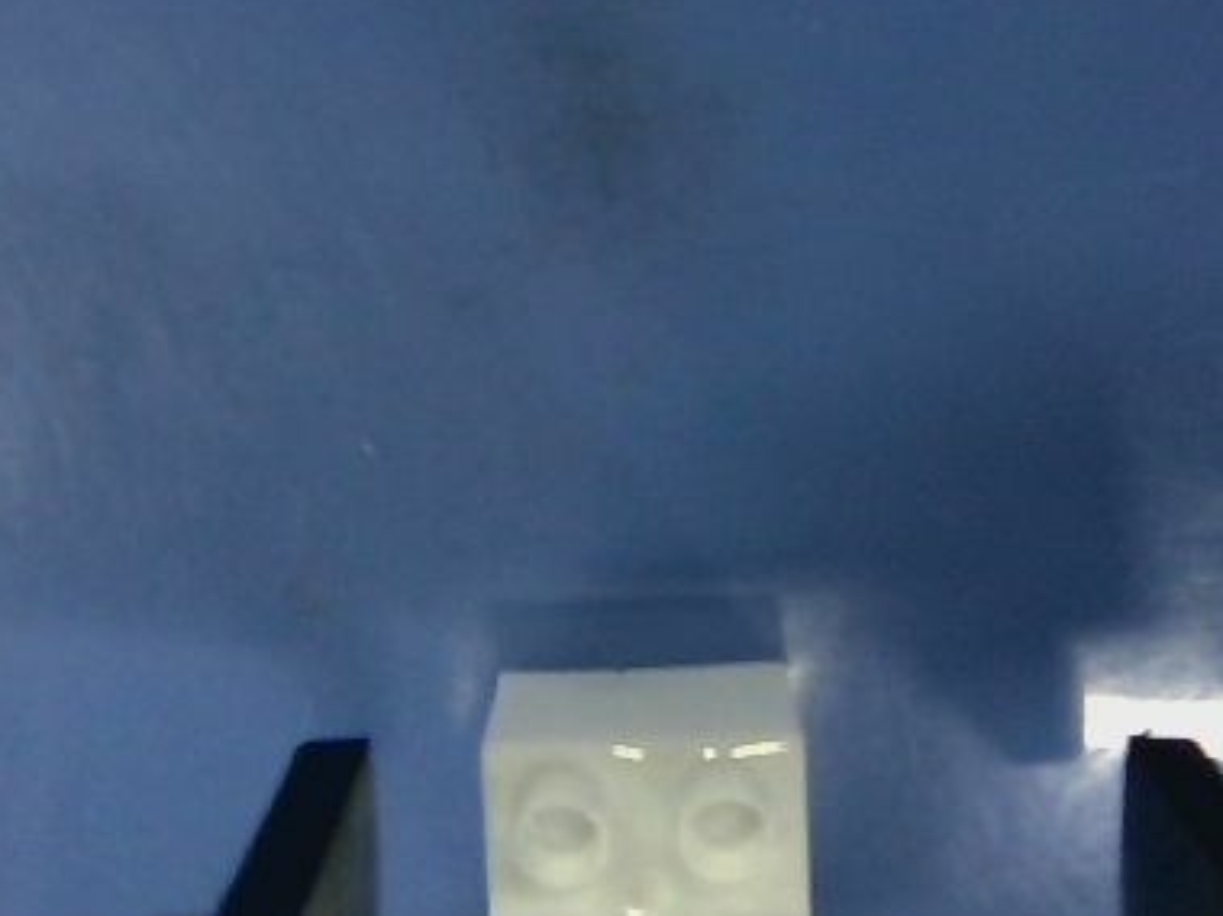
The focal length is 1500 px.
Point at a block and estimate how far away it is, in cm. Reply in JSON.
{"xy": [643, 788], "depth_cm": 14.6}
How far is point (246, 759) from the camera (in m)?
0.167
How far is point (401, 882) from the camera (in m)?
0.169
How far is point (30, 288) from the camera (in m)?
0.162
